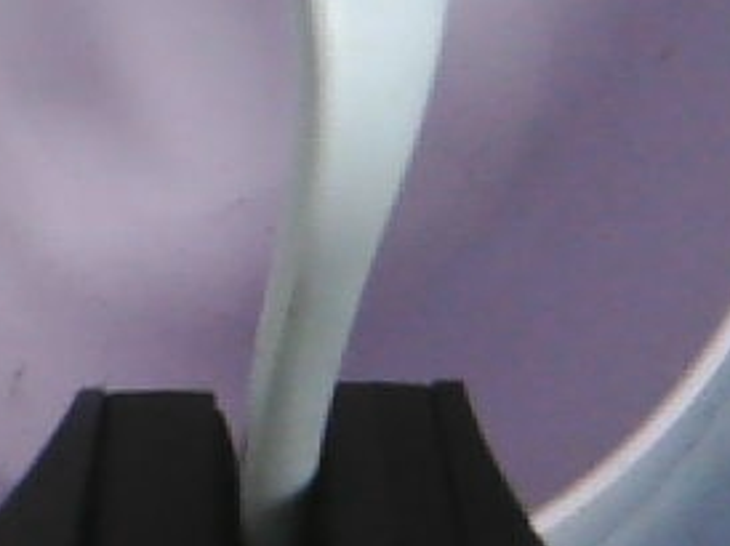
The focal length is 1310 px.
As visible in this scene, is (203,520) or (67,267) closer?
(203,520)

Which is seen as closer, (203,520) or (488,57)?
(203,520)

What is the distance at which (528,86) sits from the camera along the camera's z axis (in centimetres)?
18.1

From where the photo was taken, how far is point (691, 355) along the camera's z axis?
14.9 centimetres

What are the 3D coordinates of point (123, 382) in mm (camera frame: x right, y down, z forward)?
(-31, 14, 171)

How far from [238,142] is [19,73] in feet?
0.108

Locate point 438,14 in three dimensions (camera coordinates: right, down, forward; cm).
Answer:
(0.5, -1.8, 9.2)

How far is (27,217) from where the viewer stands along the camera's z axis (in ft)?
0.590

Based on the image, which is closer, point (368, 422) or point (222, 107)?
point (368, 422)

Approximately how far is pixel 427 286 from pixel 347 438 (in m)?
0.077

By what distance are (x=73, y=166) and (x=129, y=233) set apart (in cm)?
1.2

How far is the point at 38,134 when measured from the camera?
18.1 cm

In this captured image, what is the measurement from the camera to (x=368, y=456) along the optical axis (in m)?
0.101

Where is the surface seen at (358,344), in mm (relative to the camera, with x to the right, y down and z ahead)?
(-1, 10, 177)

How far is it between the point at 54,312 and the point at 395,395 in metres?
0.079

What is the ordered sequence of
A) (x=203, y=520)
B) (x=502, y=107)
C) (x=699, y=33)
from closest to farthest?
(x=203, y=520), (x=699, y=33), (x=502, y=107)

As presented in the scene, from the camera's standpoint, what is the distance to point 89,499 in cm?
9.4

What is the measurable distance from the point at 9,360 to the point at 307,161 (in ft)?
0.269

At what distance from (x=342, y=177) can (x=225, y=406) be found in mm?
80

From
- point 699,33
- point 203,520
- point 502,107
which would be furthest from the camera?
point 502,107

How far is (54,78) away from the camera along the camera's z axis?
7.11 inches

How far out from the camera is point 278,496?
9.9cm

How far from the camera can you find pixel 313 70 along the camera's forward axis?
88 millimetres
